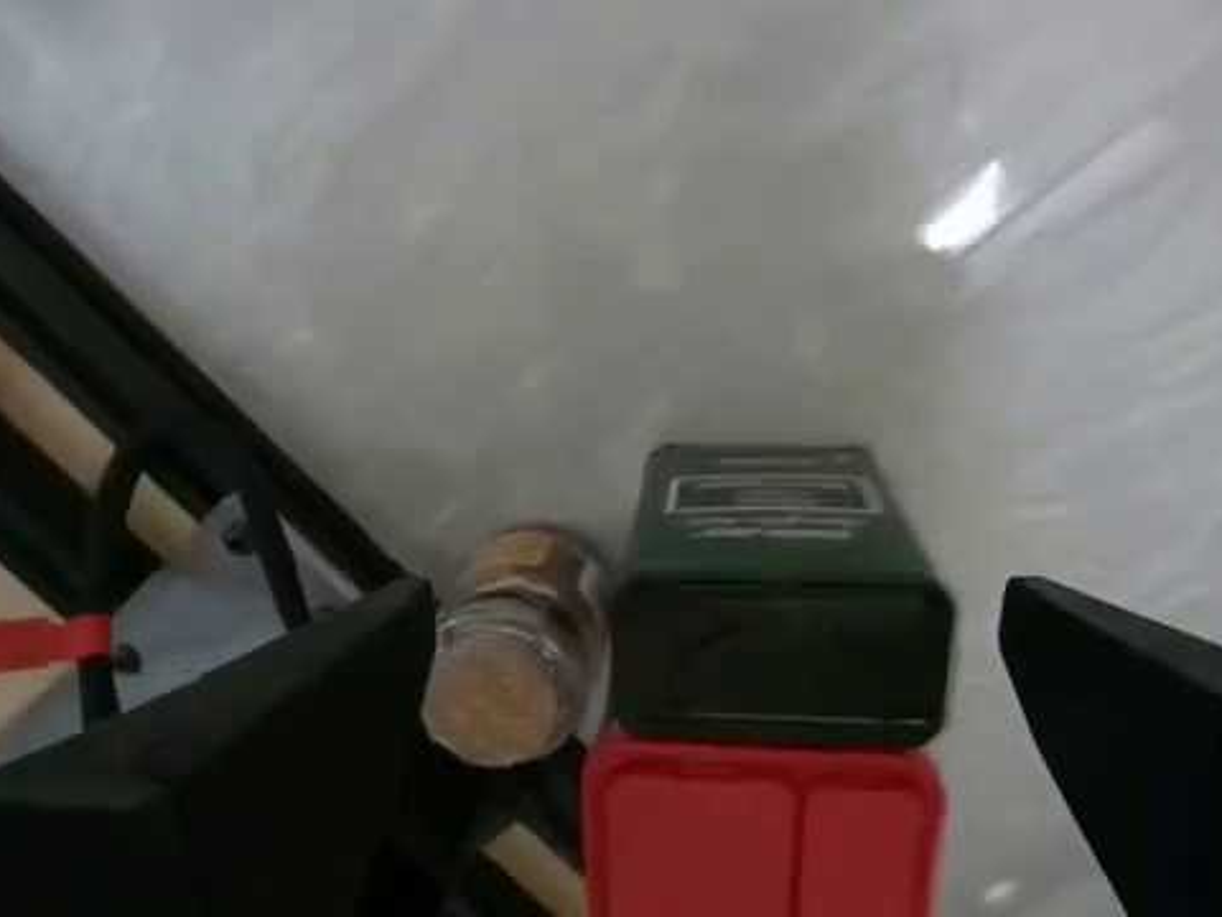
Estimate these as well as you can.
Operator: Along the camera axes (x right, y down, z forward), how far is the red lid from the camera in each direction? Give signed values in centimetres.
Robot: [2.0, 7.1, 15.9]
